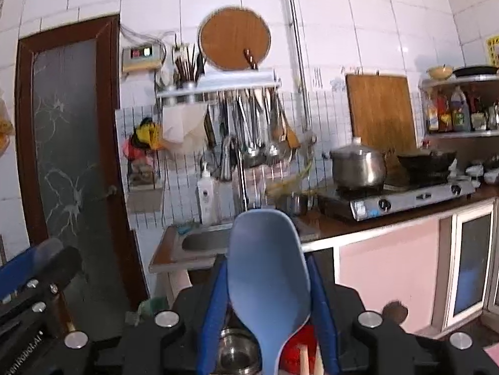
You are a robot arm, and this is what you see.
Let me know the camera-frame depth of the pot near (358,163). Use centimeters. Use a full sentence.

The pot near (358,163) appears at a camera distance of 120.7 cm.

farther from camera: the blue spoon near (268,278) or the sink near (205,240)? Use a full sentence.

Of the blue spoon near (268,278) and the sink near (205,240), the camera is farther from the sink.

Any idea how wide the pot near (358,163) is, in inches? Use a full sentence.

The pot near (358,163) has a width of 8.6 in.

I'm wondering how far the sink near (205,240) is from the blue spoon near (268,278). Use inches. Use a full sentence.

The Euclidean distance from the blue spoon near (268,278) to the sink near (205,240) measures 41.4 in.

